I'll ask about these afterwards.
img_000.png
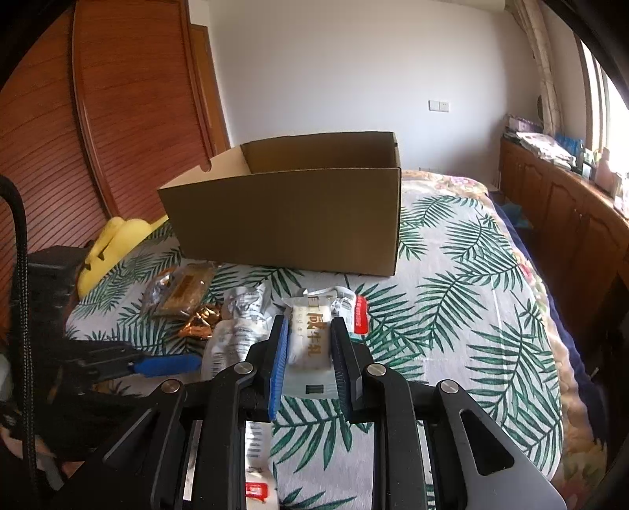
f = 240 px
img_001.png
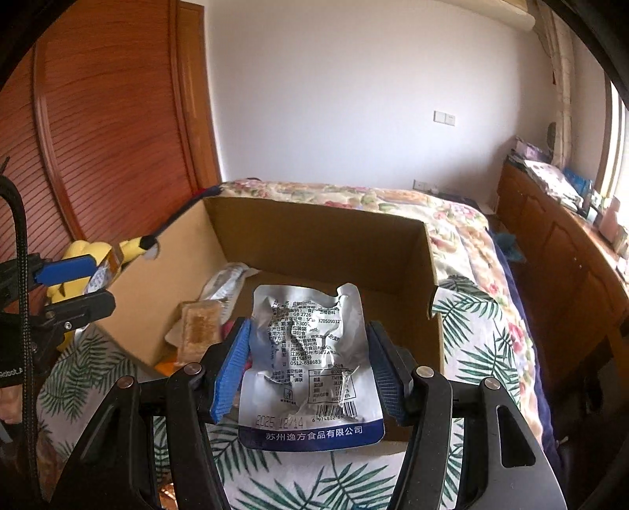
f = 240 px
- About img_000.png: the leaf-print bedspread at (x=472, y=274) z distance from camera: 23.3 cm.
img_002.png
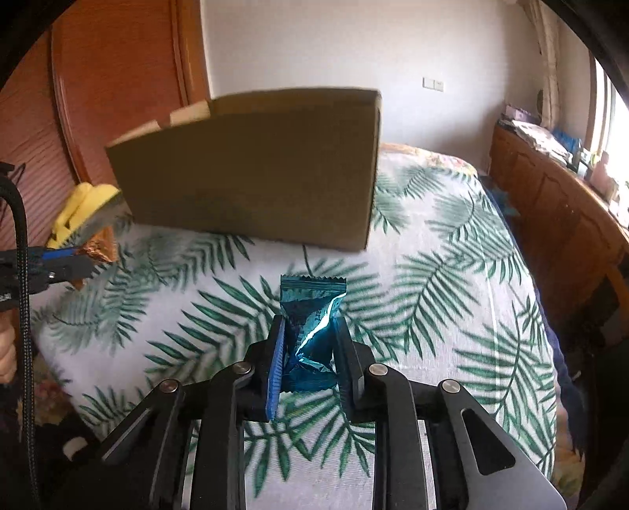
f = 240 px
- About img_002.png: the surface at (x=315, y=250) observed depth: 21.6 cm.
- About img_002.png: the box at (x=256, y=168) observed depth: 17.3 cm.
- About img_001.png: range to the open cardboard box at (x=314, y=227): 30.2 cm.
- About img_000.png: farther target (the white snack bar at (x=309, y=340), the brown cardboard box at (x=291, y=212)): The brown cardboard box.
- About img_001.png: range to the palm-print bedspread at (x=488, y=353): 23.8 cm.
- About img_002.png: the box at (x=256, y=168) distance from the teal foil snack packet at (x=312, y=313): 12.1 cm.
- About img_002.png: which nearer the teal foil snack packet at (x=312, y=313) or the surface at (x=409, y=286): The teal foil snack packet at (x=312, y=313).
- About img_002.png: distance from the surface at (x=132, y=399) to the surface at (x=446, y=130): 220.1 cm.
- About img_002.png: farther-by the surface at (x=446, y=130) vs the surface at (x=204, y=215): 128.9 cm.
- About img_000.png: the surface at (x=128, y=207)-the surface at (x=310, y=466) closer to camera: The surface at (x=310, y=466).
